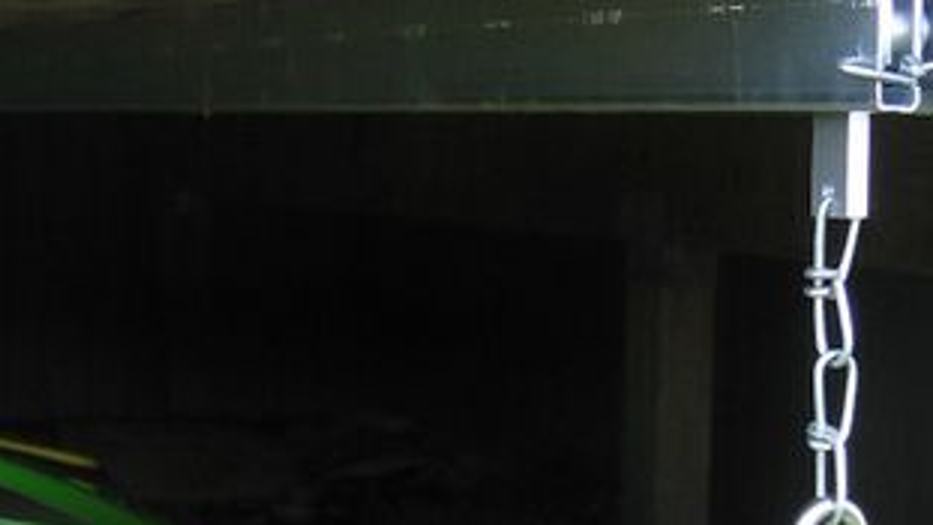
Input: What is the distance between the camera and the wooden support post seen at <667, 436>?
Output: 3.91 m
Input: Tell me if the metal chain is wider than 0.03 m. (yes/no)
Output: no
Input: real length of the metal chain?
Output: 0.11 m
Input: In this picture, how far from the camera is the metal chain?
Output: 1.35 m
